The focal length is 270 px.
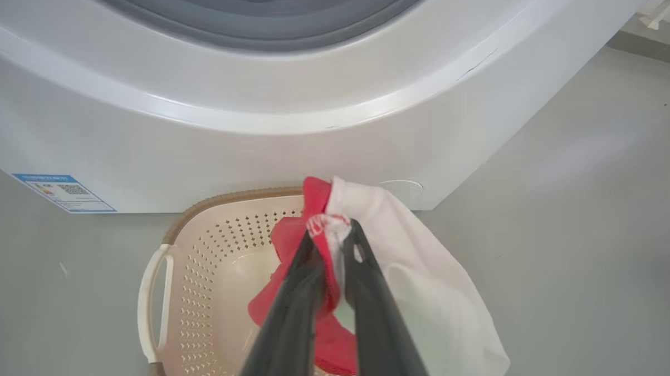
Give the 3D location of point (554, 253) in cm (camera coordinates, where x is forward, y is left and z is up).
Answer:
(51.5, -43.2, -13.1)

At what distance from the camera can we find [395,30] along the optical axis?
0.20 metres

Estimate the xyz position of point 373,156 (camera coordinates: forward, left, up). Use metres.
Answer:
(0.314, -0.045, 0.037)

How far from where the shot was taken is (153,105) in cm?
23.8

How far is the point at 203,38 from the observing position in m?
0.20

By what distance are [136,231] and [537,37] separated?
0.55 meters

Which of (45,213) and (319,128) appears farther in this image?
(45,213)

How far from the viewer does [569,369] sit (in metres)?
0.42

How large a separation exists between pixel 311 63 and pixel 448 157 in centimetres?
20.2

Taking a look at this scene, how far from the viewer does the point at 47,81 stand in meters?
0.20

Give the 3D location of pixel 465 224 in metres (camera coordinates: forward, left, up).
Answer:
(0.515, -0.250, -0.070)

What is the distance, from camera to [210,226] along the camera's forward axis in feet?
1.10

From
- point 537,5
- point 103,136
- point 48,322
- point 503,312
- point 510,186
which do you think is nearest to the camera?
point 537,5

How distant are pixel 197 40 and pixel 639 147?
1.13 metres

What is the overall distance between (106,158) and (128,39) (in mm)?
154

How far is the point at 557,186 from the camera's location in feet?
1.97

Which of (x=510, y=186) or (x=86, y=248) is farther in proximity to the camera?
(x=510, y=186)

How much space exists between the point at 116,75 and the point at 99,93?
2.1 cm

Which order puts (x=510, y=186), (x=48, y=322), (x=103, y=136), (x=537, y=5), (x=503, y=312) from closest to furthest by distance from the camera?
1. (x=537, y=5)
2. (x=103, y=136)
3. (x=48, y=322)
4. (x=503, y=312)
5. (x=510, y=186)

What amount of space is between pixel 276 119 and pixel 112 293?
357mm

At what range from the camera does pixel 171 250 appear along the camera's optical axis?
29.2cm

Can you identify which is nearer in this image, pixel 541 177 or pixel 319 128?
pixel 319 128

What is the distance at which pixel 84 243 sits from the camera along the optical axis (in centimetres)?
40.7
